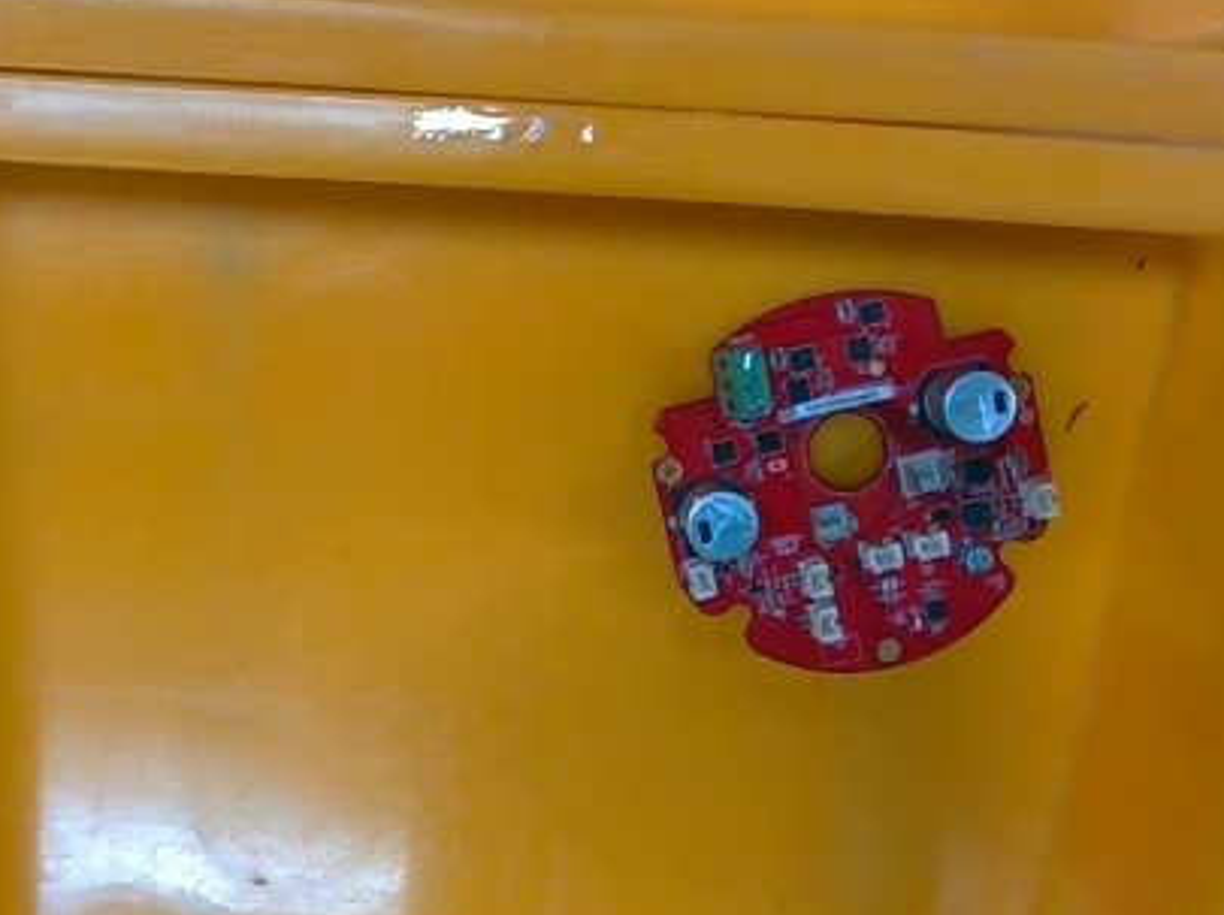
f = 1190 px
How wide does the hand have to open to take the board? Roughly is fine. about 91mm
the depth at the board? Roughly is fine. about 284mm
